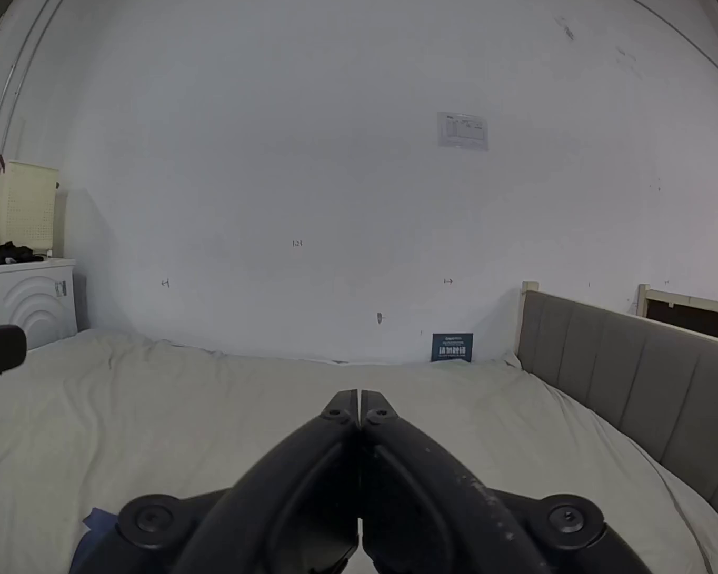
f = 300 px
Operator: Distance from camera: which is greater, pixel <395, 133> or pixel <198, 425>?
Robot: pixel <395, 133>
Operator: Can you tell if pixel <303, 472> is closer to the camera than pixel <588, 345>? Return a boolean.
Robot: true
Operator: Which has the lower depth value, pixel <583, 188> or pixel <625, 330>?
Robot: pixel <625, 330>
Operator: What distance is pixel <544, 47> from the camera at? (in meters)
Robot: 1.002
